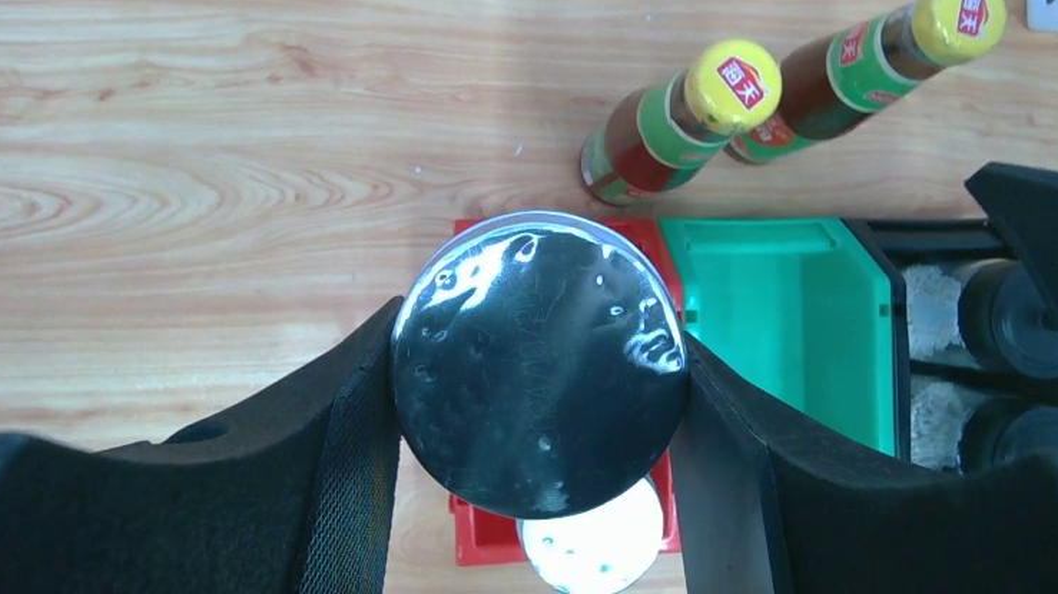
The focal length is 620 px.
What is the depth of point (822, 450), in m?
0.08
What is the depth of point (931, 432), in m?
0.37
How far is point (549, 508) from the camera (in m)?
0.11
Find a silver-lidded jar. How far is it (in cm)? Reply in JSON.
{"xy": [540, 375], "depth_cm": 11.2}
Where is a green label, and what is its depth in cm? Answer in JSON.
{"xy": [869, 85], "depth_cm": 27.4}
